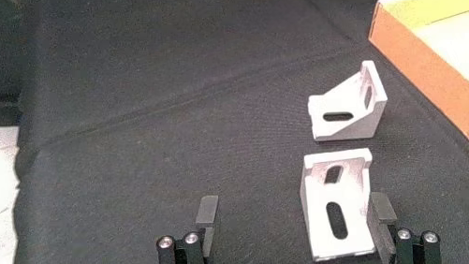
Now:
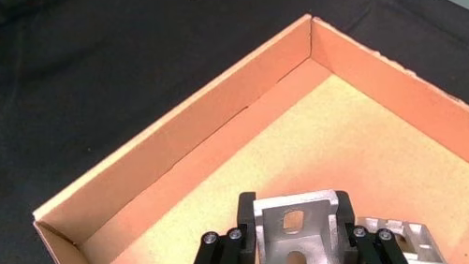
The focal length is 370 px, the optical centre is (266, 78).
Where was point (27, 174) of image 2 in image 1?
[330, 4]
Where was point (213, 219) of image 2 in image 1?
[463, 54]
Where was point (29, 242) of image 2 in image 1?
[341, 34]
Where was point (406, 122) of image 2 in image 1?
out of view
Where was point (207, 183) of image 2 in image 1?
[456, 37]
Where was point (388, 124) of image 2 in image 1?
out of view
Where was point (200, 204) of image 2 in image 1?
[453, 45]
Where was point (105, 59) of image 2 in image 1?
out of view
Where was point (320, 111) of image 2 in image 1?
out of view
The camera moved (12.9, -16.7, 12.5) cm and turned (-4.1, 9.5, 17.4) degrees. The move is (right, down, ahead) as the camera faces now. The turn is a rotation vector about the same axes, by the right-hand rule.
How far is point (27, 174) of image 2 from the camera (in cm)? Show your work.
Match in image 1: (330, 4)
Lens distortion: small
Without the rotation = (330, 4) rotated by (4.1, -9.5, -17.4) degrees = (240, -30)
Shift in x = 240 - 27 = 213 px
Pixels from centre = 240 - 266 = -26 px
Depth = (focal length * move right - pixels from centre * move ahead) / shift = (370 * 12.9 - (-26) * 12.5) / 213 = (4773 - (-325)) / 213 = 5098 / 213 = 23.9 cm
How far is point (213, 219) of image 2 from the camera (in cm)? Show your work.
Match in image 1: (463, 54)
Lens distortion: small
Without the rotation = (463, 54) rotated by (4.1, -9.5, -17.4) degrees = (374, -16)
Shift in y = -16 - 219 = -235 px
Pixels from centre = -16 - 78 = -94 px
Depth = (focal length * move down - pixels from centre * move ahead) / shift = (370 * (-16.7) - (-94) * 12.5) / (-235) = (-6179 - (-1175)) / (-235) = -5004 / (-235) = 21.3 cm
